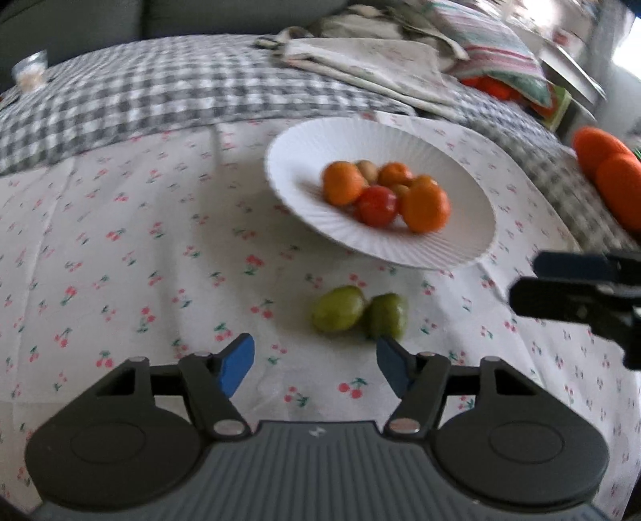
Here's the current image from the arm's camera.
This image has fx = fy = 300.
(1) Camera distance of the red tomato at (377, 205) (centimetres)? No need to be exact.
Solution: Close to 23 centimetres.
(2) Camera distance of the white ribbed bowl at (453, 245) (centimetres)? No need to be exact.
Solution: Close to 22 centimetres.
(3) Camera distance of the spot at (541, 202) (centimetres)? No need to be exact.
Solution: Close to 32 centimetres.
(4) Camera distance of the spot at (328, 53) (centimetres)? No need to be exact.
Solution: Close to 42 centimetres.
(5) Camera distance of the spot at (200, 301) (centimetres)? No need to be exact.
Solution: Close to 19 centimetres.
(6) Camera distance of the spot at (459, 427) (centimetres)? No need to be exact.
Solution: Close to 6 centimetres.
